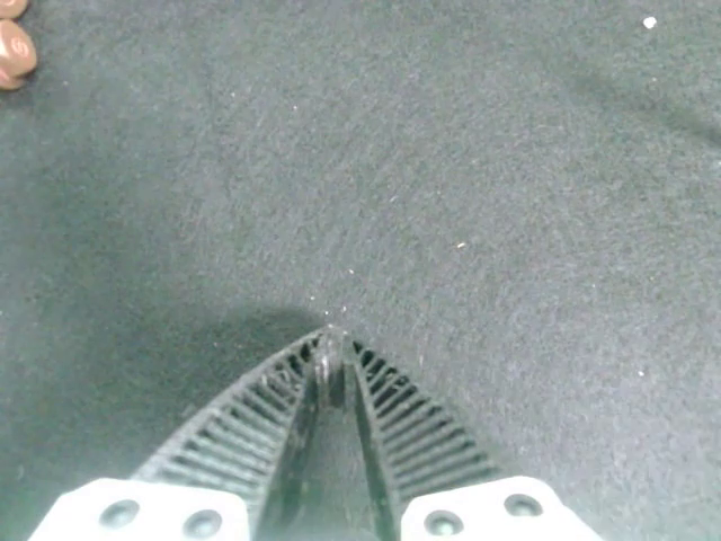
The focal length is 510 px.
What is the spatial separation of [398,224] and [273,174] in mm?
42

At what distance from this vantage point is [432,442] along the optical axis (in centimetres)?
8.9

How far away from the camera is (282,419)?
9.7 cm

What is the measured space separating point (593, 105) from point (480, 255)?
57 millimetres

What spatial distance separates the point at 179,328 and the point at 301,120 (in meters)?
0.07

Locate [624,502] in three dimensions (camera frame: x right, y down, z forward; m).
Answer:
(0.069, 0.063, 0.139)

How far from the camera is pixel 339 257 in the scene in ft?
0.50

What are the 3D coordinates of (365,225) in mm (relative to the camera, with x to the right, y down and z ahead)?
(-2, -14, 153)

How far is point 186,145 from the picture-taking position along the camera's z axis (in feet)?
0.52

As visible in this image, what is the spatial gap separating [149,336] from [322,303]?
0.173 ft

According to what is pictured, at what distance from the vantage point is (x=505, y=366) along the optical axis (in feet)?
0.48

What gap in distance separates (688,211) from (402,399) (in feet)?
0.35

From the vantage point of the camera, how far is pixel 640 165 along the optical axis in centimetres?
15.1

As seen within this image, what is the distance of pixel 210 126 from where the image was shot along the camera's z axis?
16.0cm

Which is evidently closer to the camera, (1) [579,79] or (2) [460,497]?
(2) [460,497]

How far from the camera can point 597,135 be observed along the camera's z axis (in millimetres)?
152

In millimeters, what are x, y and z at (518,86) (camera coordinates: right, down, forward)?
(45, -56, 156)

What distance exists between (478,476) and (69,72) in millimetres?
172

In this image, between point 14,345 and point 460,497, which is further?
point 14,345

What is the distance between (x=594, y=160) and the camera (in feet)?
0.50
